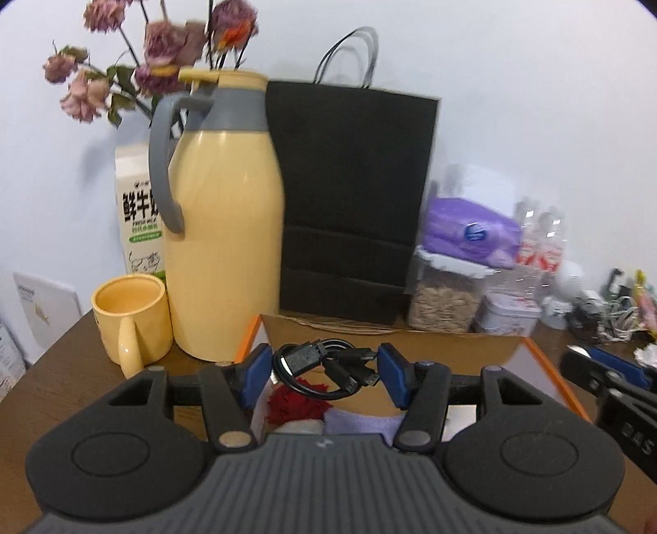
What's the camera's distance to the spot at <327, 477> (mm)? Close to 48 millimetres.
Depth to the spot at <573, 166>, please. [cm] Looks like 42.1 centimetres.
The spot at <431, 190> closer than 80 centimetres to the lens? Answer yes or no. Yes
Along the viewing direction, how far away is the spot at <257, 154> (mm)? 275 millimetres.
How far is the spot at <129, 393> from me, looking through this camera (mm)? Maybe 75 millimetres.
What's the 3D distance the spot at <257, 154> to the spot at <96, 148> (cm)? Just about 51.1 centimetres.
